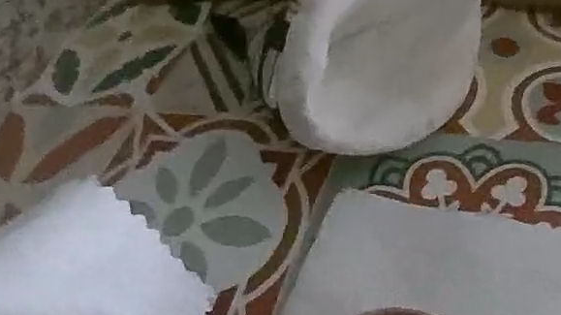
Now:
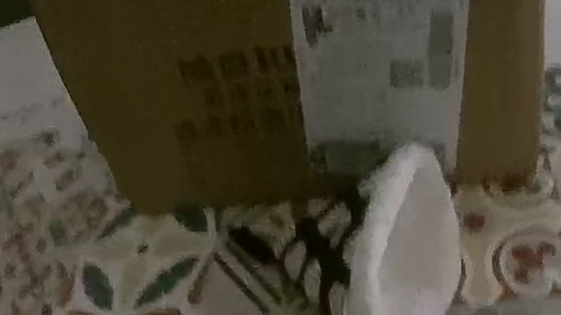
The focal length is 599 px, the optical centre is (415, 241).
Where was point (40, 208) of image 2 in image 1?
[47, 0]
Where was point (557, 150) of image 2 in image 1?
out of view
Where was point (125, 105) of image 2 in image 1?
out of view
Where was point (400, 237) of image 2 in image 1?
[377, 11]
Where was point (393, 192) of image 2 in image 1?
out of view
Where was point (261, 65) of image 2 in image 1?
out of view
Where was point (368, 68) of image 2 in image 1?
out of view
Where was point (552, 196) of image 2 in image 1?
out of view
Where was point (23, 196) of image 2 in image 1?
out of view
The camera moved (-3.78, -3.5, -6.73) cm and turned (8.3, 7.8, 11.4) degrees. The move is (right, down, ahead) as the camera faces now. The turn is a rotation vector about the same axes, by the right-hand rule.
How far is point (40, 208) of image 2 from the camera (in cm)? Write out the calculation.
Match in image 1: (47, 0)
Lens distortion: too large to triangulate
Depth by eye ≈ 35.0 cm
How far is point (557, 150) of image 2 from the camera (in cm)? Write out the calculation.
Match in image 1: out of view, so can't triangulate
Depth by eye ≈ 33.0 cm
